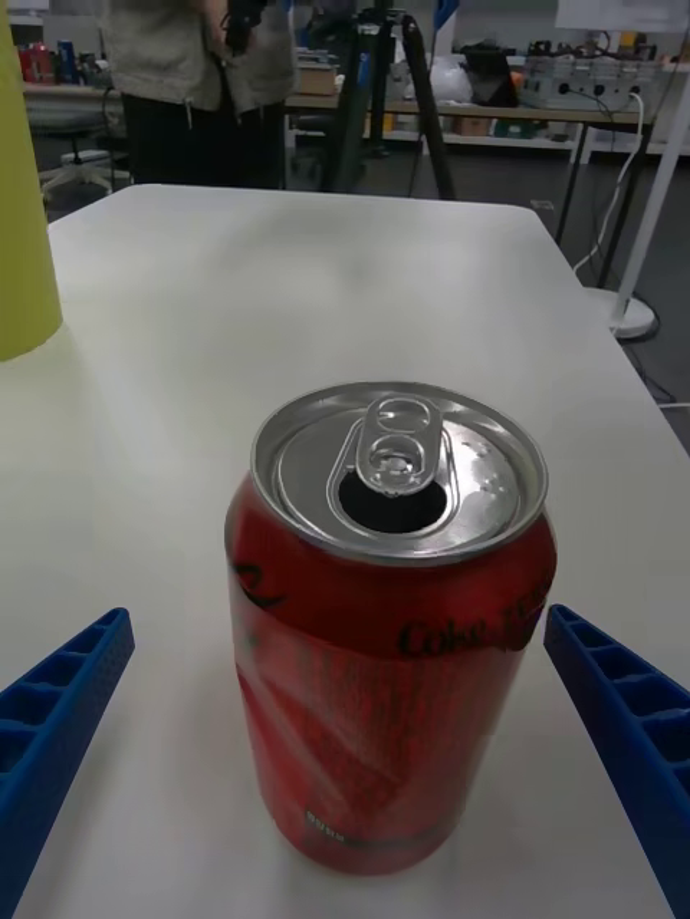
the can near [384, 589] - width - 61 millimetres
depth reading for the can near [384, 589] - 92 millimetres
